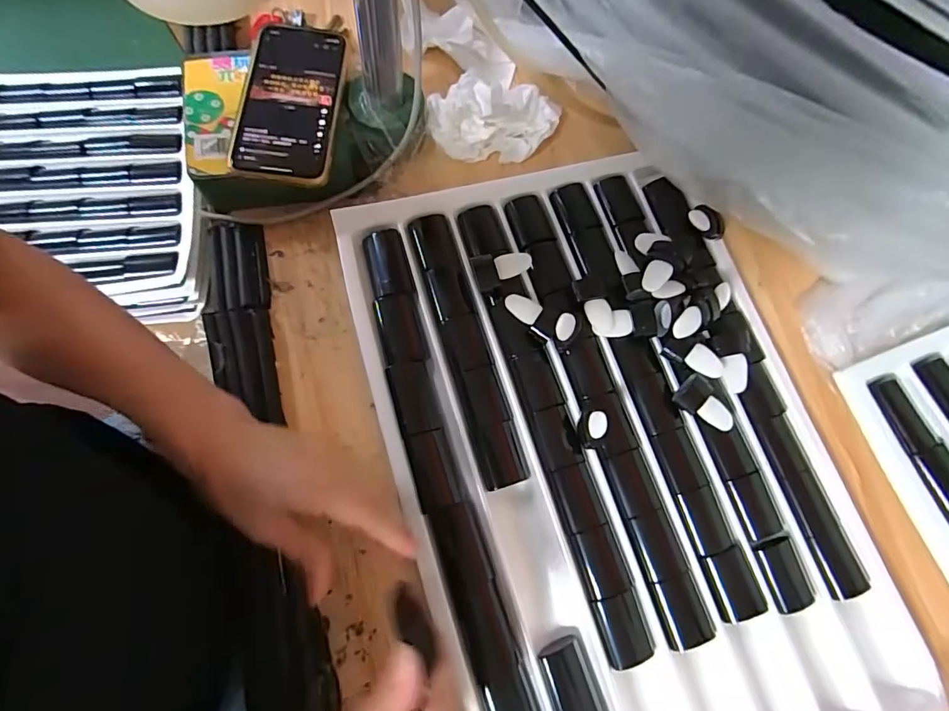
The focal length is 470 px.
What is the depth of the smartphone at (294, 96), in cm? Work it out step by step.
Opposite edges: (302, 27), (276, 180)
Actual size across the line of sight ≈ 12.6 cm
Size in pixels = sqrt((302 - 276)^2 + (180 - 27)^2) = 155 px
Depth = focal length * actual size / size in pixels = 470 * 12.6 / 155 = 38.2 cm
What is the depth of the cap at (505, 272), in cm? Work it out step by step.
Opposite edges: (475, 276), (532, 259)
Actual size across the line of sight ≈ 4.9 cm
Size in pixels = sqrt((532 - 475)^2 + (276 - 259)^2) = 59 px
Depth = focal length * actual size / size in pixels = 470 * 4.9 / 59 = 39.0 cm
